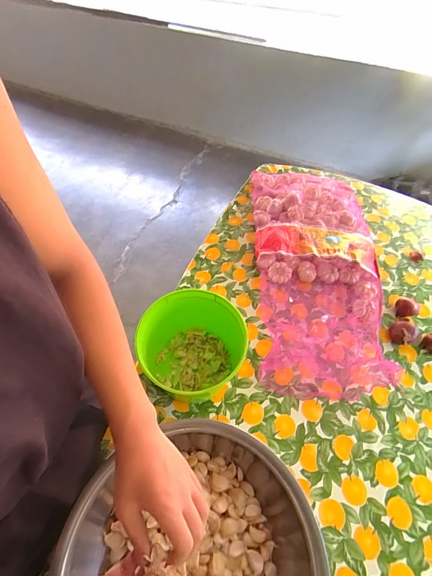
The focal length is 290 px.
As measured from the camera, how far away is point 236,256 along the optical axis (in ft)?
2.815

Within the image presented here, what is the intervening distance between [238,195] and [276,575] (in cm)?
97.6

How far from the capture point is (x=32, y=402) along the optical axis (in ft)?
0.937

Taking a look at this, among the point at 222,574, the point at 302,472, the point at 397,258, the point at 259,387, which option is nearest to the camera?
the point at 222,574

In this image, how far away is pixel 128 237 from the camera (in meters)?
1.824

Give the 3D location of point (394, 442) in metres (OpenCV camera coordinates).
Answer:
(0.379, 0.328, 0.611)

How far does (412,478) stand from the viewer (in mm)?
575

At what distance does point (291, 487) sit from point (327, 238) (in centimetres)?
62.6

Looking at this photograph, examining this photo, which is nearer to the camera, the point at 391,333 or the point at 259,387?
the point at 259,387

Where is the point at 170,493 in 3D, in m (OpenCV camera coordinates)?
(-0.052, 0.236, 0.330)

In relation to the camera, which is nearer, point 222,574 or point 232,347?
point 222,574

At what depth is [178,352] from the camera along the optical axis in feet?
2.227

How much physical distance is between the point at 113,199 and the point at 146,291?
2.492 feet

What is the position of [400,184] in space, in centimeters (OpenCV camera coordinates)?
(129.0, -72.1, 201.2)

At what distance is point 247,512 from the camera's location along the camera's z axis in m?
0.501

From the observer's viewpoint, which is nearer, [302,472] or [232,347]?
[302,472]

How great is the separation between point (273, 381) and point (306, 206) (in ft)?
1.859

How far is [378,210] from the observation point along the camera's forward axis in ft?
3.336

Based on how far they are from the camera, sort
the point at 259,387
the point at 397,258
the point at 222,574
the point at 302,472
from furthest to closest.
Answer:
the point at 397,258, the point at 259,387, the point at 302,472, the point at 222,574

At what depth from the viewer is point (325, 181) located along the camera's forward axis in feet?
3.432

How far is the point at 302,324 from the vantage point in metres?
0.739

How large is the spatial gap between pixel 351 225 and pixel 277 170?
1.265ft

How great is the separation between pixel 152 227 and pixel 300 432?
4.981ft
